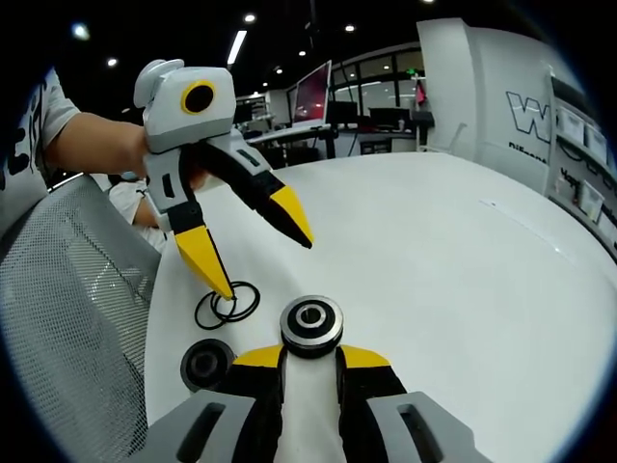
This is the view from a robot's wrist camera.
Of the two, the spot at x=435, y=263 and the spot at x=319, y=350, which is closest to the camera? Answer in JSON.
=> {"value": "spot at x=319, y=350"}
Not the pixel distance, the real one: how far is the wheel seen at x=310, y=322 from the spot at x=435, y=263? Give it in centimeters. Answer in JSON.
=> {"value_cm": 14}
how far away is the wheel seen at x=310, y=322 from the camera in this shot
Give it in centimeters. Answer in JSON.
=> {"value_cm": 12}
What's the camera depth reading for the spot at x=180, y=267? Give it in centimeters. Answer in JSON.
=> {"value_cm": 21}
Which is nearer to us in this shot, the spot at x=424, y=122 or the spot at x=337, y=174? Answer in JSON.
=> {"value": "spot at x=337, y=174"}
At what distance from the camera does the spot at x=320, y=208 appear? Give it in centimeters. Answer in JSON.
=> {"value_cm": 30}
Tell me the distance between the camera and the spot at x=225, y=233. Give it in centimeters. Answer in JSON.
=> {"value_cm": 27}
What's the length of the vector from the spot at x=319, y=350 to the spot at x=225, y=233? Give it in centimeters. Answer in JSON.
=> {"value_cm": 21}
